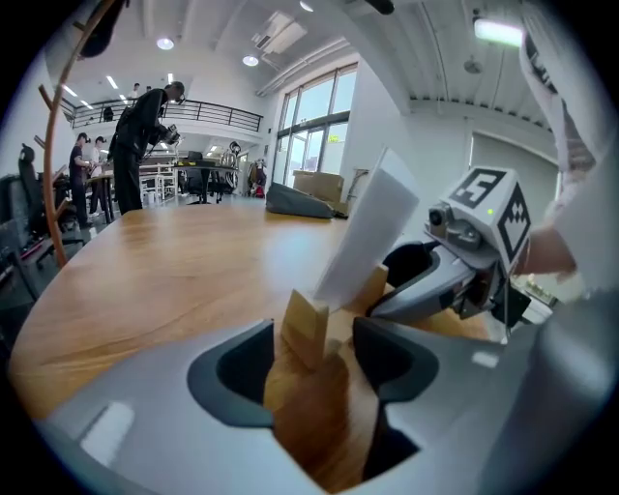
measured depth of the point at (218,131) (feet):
13
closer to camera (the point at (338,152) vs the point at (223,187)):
point at (223,187)
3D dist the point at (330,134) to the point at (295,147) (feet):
5
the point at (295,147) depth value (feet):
14
